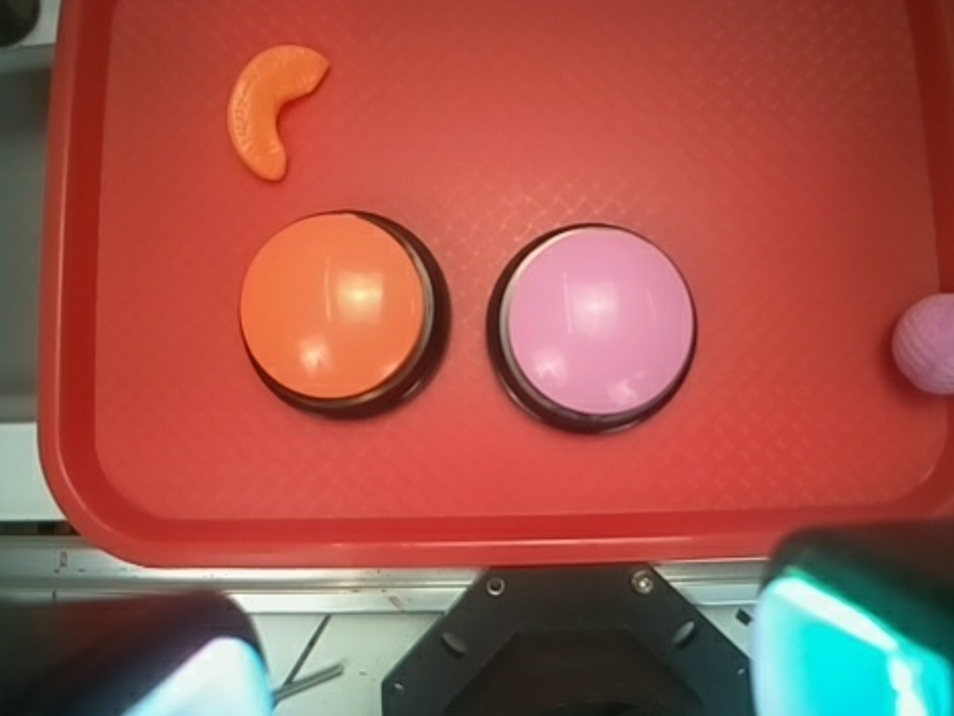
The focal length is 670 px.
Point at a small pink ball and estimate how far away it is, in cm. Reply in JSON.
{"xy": [942, 345], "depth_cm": 26.2}
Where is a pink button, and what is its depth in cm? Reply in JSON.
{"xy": [593, 327], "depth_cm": 26.1}
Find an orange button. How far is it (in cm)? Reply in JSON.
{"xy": [333, 313], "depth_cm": 25.8}
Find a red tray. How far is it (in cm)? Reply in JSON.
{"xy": [514, 508], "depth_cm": 29.1}
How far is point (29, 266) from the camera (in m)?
0.298
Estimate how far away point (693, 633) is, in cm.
26.7
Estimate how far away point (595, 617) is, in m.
0.269
